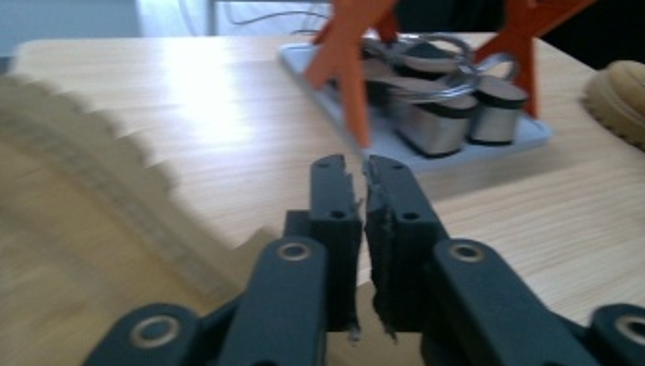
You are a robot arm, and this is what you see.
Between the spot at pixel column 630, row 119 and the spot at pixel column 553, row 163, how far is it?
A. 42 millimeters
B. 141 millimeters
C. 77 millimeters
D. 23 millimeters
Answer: B
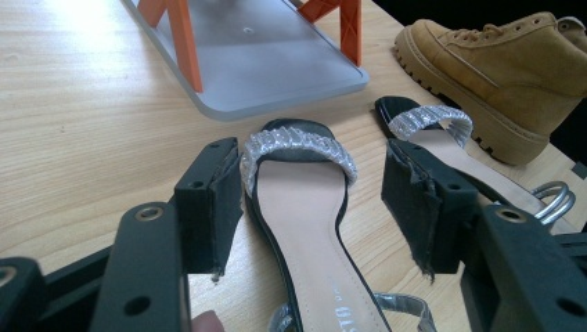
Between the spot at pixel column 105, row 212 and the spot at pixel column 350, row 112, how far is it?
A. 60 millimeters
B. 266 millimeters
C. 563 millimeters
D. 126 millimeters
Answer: B
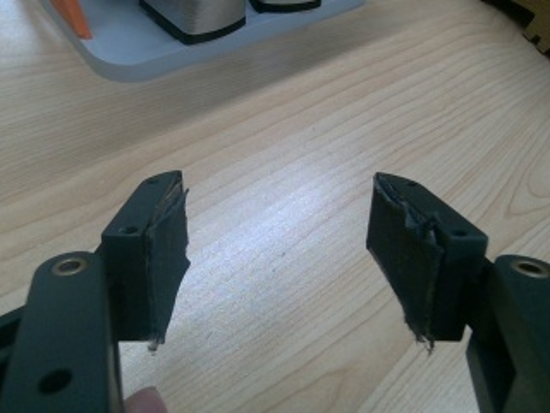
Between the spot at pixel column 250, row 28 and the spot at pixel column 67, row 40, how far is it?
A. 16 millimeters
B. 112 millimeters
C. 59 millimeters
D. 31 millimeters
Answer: B
